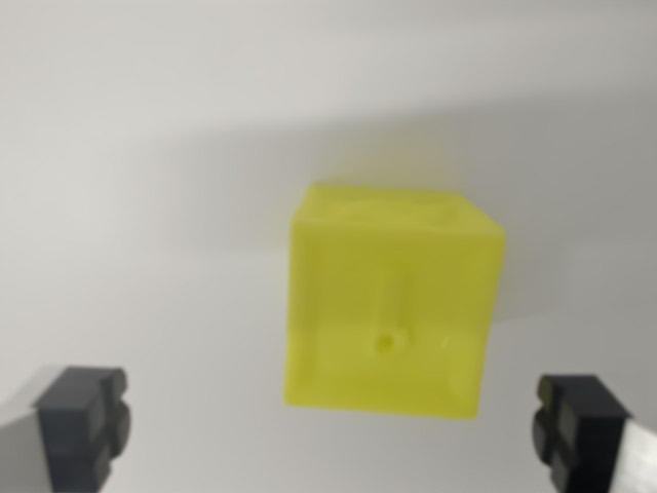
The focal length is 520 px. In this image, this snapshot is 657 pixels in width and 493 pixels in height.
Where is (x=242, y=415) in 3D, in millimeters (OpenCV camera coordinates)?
(-37, 66, 205)

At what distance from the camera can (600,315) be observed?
7.61 inches

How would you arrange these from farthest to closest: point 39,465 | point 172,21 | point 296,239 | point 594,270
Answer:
1. point 594,270
2. point 172,21
3. point 296,239
4. point 39,465

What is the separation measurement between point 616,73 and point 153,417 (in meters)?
0.207

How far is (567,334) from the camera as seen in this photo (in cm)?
19.5

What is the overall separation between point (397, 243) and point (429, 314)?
0.021 metres

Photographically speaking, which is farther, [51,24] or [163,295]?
[163,295]

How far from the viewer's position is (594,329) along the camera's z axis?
19.5cm

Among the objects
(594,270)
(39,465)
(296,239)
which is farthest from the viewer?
(594,270)

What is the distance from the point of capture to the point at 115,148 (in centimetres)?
17.7

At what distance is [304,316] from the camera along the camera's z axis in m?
0.136

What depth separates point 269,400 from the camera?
20.3cm

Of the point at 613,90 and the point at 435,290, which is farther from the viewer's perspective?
the point at 613,90

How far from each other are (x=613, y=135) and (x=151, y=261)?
6.51 inches

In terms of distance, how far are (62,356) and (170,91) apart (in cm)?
10.8

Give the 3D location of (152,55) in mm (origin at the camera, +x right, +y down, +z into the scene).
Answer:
(-59, -62, 169)

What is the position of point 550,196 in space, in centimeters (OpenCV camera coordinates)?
(7.4, -1.8, 18.1)

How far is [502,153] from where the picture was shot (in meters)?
0.177

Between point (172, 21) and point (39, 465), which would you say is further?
point (172, 21)

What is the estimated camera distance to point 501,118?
0.570 feet

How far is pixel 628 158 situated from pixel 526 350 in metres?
0.077

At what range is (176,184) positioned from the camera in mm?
180

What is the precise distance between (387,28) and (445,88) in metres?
0.027
